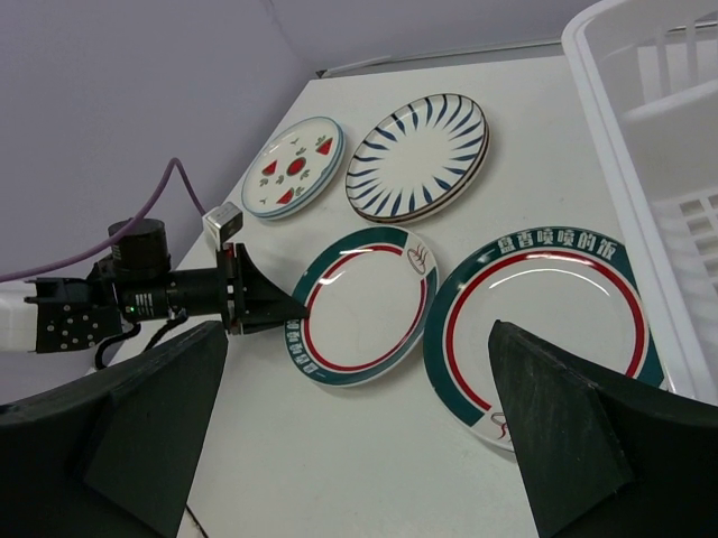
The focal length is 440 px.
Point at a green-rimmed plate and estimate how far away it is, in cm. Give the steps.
Pixel: (367, 291)
Edges: (334, 385), (386, 226)
Span in the image = √((386 − 334)² + (385 − 226)²) = 167 px
Actual span ≈ 19.7 cm
Distance from the camera = focal length × actual span ÷ span in the image = 440 × 19.7 ÷ 167 = 51.9 cm
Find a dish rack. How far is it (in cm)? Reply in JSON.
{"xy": [642, 55], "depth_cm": 35.9}
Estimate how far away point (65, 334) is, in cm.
44.4
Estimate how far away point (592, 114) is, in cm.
29.3
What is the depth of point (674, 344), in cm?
20.1
